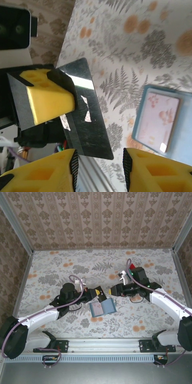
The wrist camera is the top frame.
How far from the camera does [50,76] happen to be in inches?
5.90

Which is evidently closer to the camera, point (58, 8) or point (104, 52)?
point (104, 52)

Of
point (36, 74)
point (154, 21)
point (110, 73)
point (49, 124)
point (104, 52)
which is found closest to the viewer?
point (36, 74)

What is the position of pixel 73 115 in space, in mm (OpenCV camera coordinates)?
(-21, 17, 141)

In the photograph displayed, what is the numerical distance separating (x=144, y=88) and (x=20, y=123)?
0.705 ft

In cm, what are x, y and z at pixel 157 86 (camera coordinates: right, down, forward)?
(10.7, -1.6, 26.8)

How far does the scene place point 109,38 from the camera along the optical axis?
393mm

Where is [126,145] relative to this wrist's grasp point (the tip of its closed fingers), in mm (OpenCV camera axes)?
(57, 63, 217)

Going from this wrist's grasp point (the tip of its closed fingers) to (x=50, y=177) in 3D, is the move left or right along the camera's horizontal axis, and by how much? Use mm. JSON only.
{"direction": "left", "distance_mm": 21}

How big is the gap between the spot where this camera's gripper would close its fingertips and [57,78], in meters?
0.08

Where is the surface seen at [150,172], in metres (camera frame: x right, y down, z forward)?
(0.025, 0.035, 0.071)

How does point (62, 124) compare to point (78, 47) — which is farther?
point (78, 47)

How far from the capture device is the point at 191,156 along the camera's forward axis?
0.672ft

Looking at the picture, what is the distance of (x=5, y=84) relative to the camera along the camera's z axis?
0.529 ft

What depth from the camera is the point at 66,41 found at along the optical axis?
2.032ft

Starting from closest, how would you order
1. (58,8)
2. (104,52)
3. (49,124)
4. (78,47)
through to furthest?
(104,52), (49,124), (78,47), (58,8)

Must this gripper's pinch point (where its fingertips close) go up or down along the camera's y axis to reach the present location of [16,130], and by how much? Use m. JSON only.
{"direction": "down", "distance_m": 0.057}

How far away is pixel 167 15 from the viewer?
269mm

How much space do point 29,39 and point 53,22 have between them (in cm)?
54.3

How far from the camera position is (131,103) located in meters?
0.31

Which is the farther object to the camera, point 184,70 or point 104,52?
point 104,52

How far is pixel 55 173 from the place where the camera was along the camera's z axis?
0.214 ft

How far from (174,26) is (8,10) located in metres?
0.24

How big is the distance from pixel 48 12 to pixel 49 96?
0.61 meters

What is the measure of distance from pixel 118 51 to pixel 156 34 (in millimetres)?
99

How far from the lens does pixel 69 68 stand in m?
0.13

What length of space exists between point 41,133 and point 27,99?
33.3 centimetres
